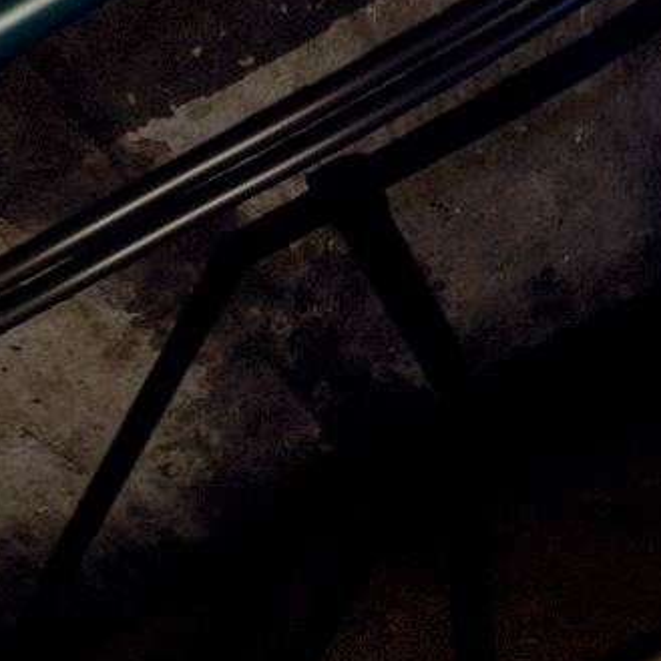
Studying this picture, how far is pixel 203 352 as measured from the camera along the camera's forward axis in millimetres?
1953

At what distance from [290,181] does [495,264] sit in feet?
2.31

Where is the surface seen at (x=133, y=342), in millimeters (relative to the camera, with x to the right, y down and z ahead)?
(-564, 21, 1883)

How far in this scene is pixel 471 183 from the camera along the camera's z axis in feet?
5.77

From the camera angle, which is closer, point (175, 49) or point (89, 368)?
point (175, 49)

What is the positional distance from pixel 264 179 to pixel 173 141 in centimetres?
24

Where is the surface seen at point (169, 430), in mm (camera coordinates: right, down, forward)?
(-506, 299, 2118)

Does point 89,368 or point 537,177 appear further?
point 89,368

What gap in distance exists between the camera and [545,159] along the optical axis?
1.75m

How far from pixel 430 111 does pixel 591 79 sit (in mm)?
450

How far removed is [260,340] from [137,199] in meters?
0.61

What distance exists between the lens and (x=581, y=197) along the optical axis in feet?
6.09

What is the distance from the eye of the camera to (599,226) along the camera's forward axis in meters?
1.93

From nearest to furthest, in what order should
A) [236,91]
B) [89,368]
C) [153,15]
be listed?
[153,15] → [236,91] → [89,368]

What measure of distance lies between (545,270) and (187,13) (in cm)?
130

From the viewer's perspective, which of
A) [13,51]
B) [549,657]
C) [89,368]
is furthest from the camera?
[89,368]

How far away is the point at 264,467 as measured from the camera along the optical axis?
7.56ft

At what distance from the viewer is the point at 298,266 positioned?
5.99ft

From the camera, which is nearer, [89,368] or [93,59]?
[93,59]

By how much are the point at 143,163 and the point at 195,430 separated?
93 centimetres

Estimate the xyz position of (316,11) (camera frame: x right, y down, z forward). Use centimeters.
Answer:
(-3, -74, 139)

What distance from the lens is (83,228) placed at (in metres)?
1.54

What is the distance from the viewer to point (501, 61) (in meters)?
1.55
